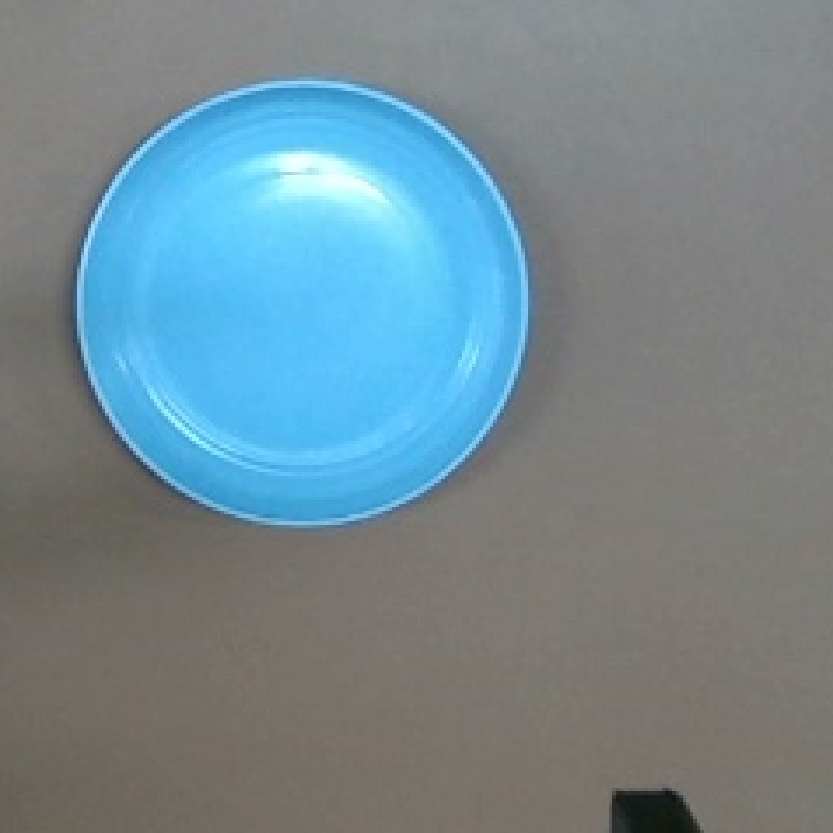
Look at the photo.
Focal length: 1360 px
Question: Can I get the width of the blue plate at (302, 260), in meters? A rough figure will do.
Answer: approximately 0.20 meters

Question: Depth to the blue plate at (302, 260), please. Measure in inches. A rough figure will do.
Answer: approximately 24 inches

